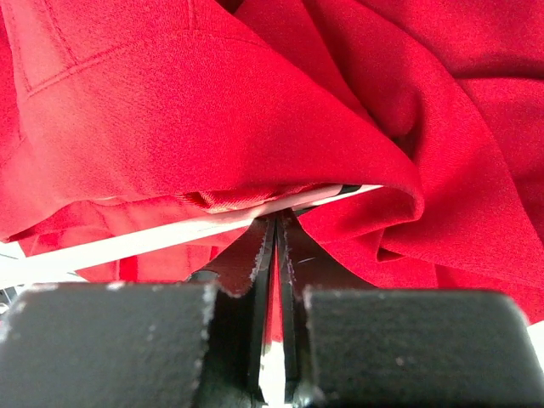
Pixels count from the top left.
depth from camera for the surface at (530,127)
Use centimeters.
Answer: approximately 14.2 centimeters
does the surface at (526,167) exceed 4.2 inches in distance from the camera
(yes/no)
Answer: yes
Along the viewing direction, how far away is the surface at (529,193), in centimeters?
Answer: approximately 15.1 centimeters
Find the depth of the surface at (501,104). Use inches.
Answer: approximately 5.5 inches
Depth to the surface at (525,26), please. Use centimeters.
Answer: approximately 12.7 centimeters
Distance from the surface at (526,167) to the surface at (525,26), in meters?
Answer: approximately 0.058 meters
